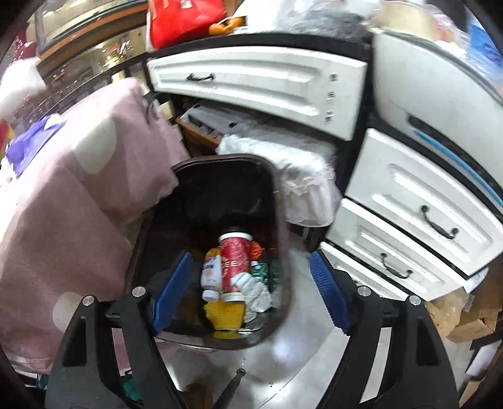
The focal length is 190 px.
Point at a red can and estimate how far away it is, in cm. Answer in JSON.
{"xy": [236, 243], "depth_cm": 45.0}
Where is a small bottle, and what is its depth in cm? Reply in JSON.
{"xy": [212, 267], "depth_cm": 45.4}
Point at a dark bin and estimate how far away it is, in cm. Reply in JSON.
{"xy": [222, 192], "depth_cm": 40.0}
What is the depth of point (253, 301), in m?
0.393
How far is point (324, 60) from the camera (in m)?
0.224
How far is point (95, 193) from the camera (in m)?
0.156
